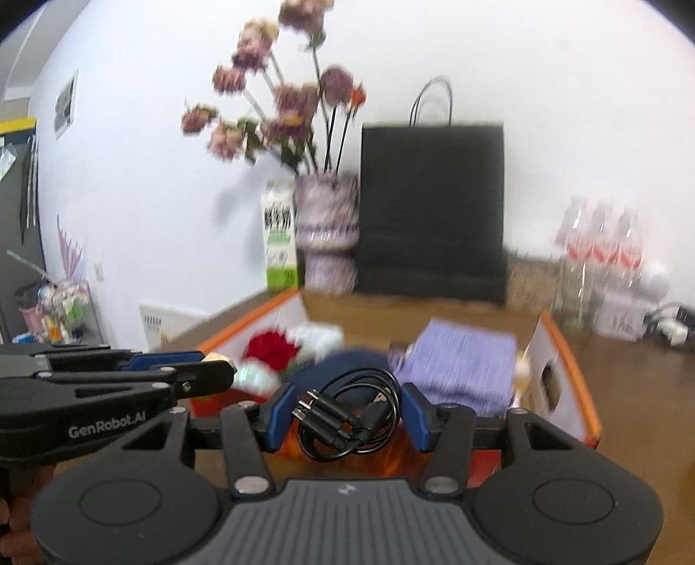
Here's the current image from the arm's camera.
Q: Report the depth value at the point at column 477, row 56.
A: 0.449m
Q: What's the depth of the point at column 151, row 289 in this frame?
A: 1.066m
Q: Need to know the nearer one: the point at column 204, row 85 or the point at column 355, row 121.
A: the point at column 355, row 121
Q: Compute the norm of the vector from the point at column 477, row 56 to the point at column 151, row 289.
A: 1.251m
Q: How much farther than the point at column 239, row 308 is the point at column 164, row 298 from the camera?
A: 0.452m
